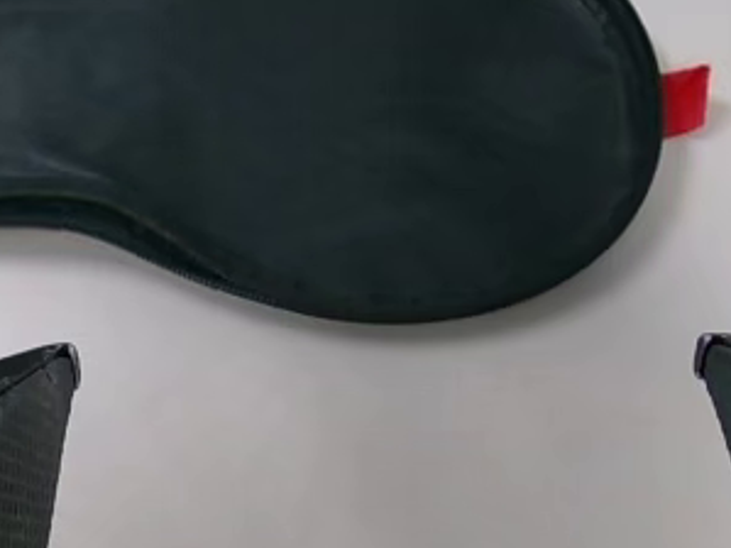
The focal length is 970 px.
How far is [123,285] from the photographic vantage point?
278 millimetres

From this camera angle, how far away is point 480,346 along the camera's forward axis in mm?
273

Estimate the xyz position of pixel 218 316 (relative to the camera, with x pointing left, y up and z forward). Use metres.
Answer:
(0.042, -0.012, 0.274)

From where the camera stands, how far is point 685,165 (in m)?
0.307

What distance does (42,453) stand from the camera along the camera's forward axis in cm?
9.2

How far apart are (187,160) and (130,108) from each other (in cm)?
2.7

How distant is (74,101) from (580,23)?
0.530 feet

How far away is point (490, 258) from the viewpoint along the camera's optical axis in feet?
0.902

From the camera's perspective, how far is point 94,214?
0.900 feet

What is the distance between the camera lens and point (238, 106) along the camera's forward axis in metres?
0.297

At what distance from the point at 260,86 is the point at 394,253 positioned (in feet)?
0.236

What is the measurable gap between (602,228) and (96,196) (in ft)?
0.474

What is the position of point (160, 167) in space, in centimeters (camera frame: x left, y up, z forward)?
(6.1, 3.2, 28.5)

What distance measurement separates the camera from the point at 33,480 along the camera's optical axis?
88 mm

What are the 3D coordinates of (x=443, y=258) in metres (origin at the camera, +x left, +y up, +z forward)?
(-0.022, 0.004, 0.274)

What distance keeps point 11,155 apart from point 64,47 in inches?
1.64

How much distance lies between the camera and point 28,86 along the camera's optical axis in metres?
0.295

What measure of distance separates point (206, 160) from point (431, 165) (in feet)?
0.219
